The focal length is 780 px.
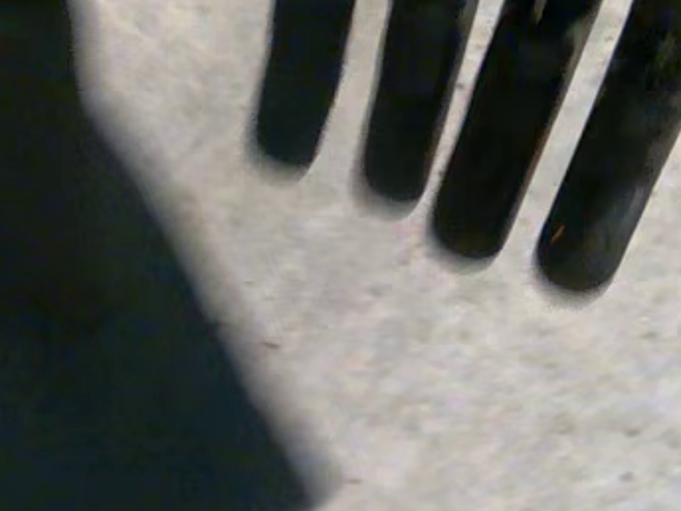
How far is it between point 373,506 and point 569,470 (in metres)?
0.127

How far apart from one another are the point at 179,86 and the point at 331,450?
27.8 cm

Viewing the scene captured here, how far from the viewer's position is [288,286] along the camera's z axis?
532 mm

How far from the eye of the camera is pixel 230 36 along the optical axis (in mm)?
561

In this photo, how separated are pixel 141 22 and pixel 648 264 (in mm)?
389

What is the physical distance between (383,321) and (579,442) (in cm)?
14.5

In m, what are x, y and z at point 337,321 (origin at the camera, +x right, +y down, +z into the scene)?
(-0.002, 0.045, 0.523)

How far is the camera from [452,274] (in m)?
0.513

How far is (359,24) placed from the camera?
1.783ft

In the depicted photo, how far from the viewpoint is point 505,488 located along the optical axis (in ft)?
1.604

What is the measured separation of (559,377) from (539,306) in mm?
47

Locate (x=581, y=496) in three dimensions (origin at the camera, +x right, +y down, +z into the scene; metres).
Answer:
(0.150, 0.150, 0.480)

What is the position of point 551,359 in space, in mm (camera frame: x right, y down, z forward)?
(133, 66, 494)

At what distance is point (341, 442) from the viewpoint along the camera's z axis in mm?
512

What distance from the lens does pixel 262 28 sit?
0.558 meters

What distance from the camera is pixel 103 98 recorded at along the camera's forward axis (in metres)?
0.575

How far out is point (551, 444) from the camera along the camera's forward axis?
1.598 feet
